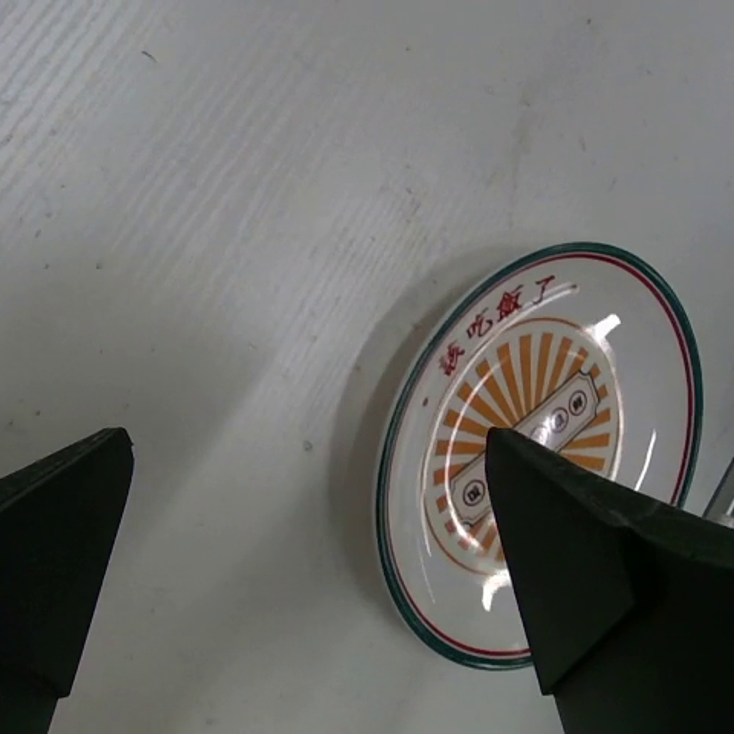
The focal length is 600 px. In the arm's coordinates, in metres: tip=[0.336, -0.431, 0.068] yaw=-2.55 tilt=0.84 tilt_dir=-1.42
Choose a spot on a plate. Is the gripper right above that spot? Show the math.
Plate: at (569, 350)
Spot straight below the gripper: (244, 406)
Offset right in the image ≈ 0.139 m
Offset up in the image ≈ 0.010 m
Image right, in the arm's axes = (cos(yaw), sin(yaw)) = (cos(-2.55), sin(-2.55)) = (-0.830, -0.558)
Image up, in the arm's axes = (-sin(yaw), cos(yaw)) = (0.558, -0.830)
Move = offset right × image right + offset up × image up = 0.139 × (-0.830, -0.558) + 0.010 × (0.558, -0.830) = (-0.110, -0.086) m
Target = tip + move = (0.336, -0.431) + (-0.110, -0.086) = (0.226, -0.517) m
Distance to move = √((-0.110)² + (-0.086)²) = 0.140 m
Lined up (within 0.02 m)? 0.140 ≥ 0.02, so no
